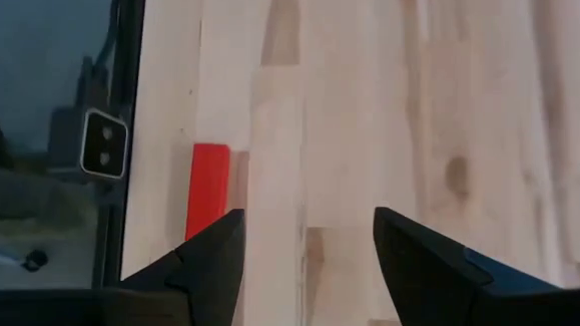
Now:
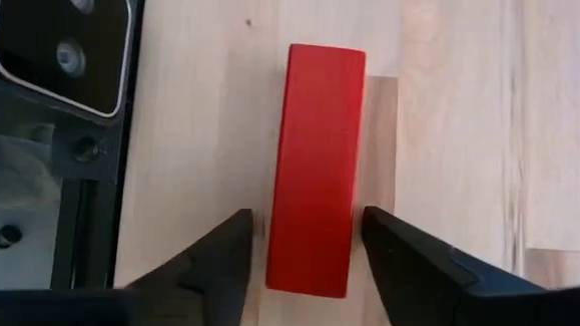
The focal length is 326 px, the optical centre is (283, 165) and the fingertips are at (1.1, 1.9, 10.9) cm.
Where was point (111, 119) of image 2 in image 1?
[120, 179]
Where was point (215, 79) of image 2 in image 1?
[166, 160]
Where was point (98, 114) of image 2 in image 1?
[114, 178]
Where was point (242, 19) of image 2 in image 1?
[179, 128]
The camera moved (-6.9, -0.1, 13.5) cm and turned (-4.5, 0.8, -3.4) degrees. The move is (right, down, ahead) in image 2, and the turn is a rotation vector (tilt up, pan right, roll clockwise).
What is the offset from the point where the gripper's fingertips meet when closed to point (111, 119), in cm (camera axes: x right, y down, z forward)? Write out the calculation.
In image 1: (120, 179)
Lens distortion: small
Corrected for the turn = (120, 179) rotated by (4.5, -0.8, 3.4) degrees = (114, 143)
Disparity in y = 143 - 119 = 24 px
Pixels from centre = 143 - 165 = -22 px
Depth = (focal length · move down - pixels from centre · move ahead) / disparity = (326 · (-0.1) - (-22) · 13.5) / 24 = (-32.6 - (-297)) / 24 = 264.4 / 24 = 11.0 cm
Right of the camera = (x - centre x) · depth / focal length = (111 - 283) · 11.0 / 326 = -5.8 cm
Down from the camera = (y - centre y) · depth / focal length = (119 - 165) · 11.0 / 326 = -1.6 cm
Offset = (right, down, depth) - fingertips = (-5.8, -1.6, 11.0) - (1.1, 1.9, 10.9) = (-6.9, -3.5, 0.1) cm
Between the fingers? no
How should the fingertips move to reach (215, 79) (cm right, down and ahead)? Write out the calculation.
In image 1: (166, 160)
Lens distortion: small
Corrected for the turn = (166, 160) rotated by (4.5, -0.8, 3.4) degrees = (161, 127)
Disparity in x = 161 - 215 = -54 px
Pixels from centre = 161 - 283 = -122 px
Depth = (focal length · move right - pixels from centre · move ahead) / disparity = (326 · (-6.9) - (-122) · 13.5) / (-54) = (-2249.4 - (-1647)) / (-54) = -602.4 / (-54) = 11.2 cm
Right of the camera = (x - centre x) · depth / focal length = (215 - 283) · 11.2 / 326 = -2.3 cm
Down from the camera = (y - centre y) · depth / focal length = (79 - 165) · 11.2 / 326 = -3.0 cm
Offset = (right, down, depth) - fingertips = (-2.3, -3.0, 11.2) - (1.1, 1.9, 10.9) = (-3.4, -4.9, 0.3) cm
Between the fingers? no
